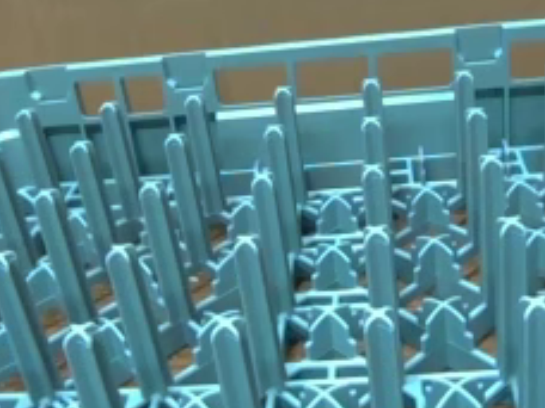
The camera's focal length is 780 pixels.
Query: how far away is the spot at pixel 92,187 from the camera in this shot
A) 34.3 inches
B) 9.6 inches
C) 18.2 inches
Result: C
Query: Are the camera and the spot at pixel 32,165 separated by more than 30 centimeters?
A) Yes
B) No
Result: A
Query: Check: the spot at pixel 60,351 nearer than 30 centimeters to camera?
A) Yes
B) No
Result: B
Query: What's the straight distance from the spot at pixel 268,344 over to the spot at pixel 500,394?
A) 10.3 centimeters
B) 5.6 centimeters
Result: A
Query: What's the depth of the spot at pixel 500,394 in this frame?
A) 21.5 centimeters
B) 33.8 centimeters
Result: B
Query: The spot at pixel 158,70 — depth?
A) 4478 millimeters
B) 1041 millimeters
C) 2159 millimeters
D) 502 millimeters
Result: D
